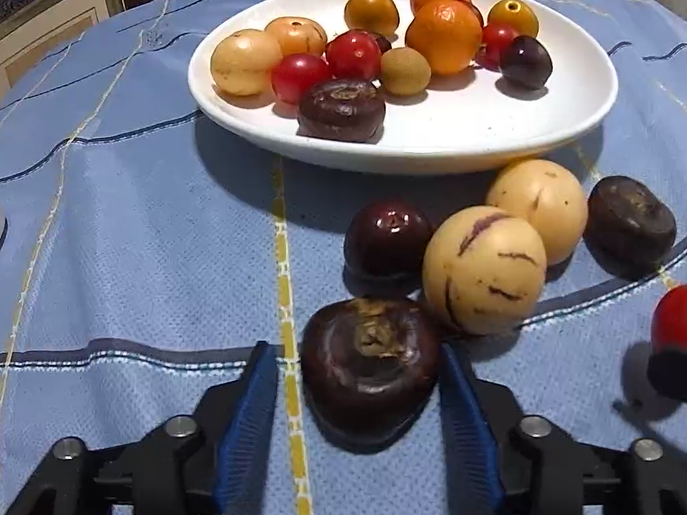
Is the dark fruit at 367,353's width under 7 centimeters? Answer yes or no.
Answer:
yes
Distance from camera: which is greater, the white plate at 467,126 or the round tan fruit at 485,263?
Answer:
The white plate is further.
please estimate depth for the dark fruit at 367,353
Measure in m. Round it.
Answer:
Roughly 0.11 meters.
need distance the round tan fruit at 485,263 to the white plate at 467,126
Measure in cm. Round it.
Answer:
Just about 11 centimeters.
